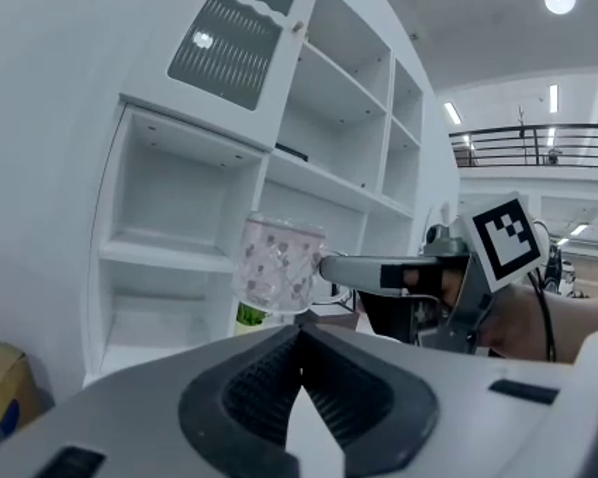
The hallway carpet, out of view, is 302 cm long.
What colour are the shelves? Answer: The shelves are white.
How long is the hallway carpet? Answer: 302 cm long
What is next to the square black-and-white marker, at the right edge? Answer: A person's arm
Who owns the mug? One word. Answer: Unknown
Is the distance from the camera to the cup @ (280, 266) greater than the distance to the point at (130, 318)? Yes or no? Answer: No.
